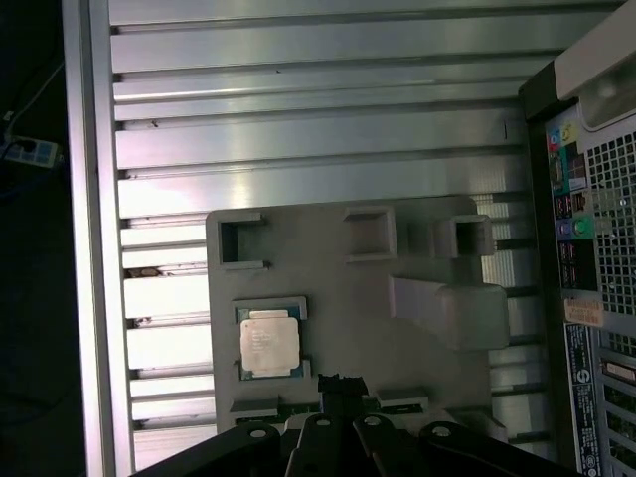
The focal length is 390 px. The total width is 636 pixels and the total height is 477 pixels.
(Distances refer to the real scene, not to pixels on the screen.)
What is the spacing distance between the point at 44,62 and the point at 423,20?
4.088 ft

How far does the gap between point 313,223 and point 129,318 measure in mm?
165

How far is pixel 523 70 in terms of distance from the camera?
330 millimetres

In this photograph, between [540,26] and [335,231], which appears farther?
[540,26]

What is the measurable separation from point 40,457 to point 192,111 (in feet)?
4.093

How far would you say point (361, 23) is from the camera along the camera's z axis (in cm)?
32.7

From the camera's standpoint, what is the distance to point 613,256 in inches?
9.92

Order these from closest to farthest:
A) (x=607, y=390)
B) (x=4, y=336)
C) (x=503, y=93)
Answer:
(x=607, y=390), (x=503, y=93), (x=4, y=336)

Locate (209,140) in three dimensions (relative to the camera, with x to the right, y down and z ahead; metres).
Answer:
(-0.088, -0.083, 0.317)

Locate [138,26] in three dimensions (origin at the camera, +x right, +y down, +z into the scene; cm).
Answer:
(-14.8, -17.9, 32.0)

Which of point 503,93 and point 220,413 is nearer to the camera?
point 220,413

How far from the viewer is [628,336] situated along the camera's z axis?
0.245 m

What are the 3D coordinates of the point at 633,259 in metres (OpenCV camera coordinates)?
(0.195, 0.010, 0.240)

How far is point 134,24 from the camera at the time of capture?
1.048ft

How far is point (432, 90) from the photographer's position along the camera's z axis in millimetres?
326

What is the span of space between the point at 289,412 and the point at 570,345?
224 millimetres

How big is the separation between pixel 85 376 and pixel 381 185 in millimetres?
278

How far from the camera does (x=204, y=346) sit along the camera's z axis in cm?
31.0

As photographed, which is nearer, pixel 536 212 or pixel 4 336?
pixel 536 212

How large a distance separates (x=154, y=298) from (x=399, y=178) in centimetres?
21.9

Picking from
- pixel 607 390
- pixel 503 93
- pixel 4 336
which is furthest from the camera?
pixel 4 336

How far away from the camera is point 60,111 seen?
1.122 metres

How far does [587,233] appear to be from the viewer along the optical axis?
0.896ft
